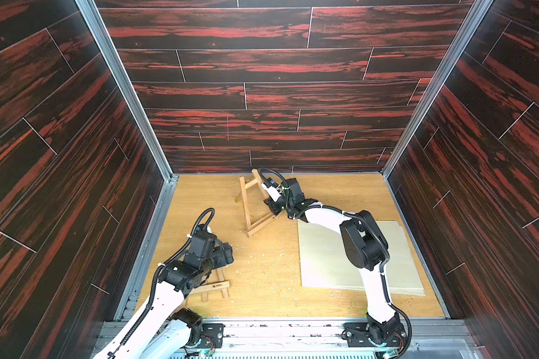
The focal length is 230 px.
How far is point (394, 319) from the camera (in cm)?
65.0
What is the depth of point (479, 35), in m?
0.73
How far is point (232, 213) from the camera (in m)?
1.06
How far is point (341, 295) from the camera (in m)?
0.83
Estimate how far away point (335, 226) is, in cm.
61.3
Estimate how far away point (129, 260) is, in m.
0.93
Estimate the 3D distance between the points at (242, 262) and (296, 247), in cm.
23.4
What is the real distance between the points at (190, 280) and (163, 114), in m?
0.74
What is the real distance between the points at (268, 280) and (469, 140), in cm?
83.6
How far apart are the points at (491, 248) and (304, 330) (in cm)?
62.6
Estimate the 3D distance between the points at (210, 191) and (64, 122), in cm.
62.0
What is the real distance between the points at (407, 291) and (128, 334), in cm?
89.1
